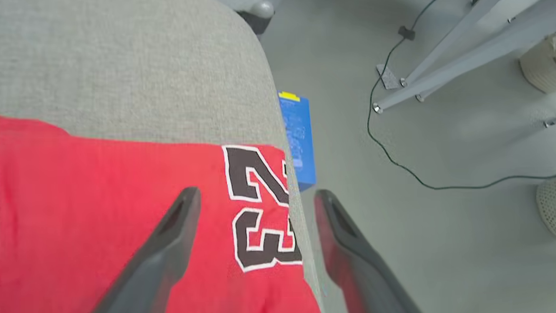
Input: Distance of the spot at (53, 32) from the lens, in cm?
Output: about 21.7 cm
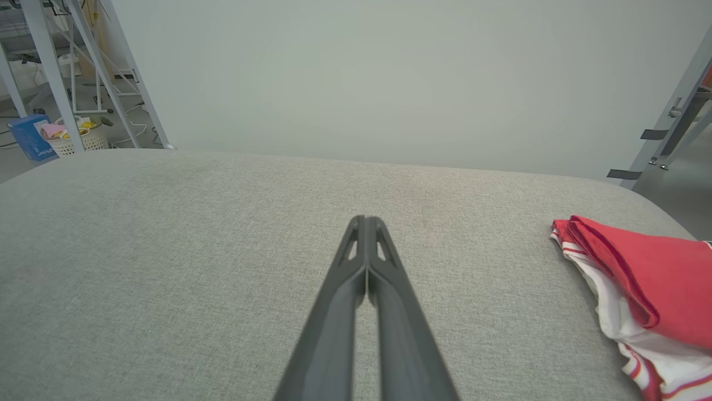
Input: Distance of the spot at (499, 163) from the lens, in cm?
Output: about 63.5 cm
